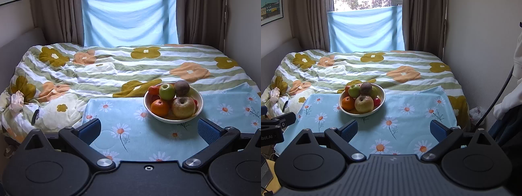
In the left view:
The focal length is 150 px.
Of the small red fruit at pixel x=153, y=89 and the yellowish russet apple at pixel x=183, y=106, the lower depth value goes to the yellowish russet apple.
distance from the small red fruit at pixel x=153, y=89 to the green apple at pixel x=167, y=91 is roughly 65 mm
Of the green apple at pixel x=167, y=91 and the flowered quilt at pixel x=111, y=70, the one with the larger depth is the flowered quilt.
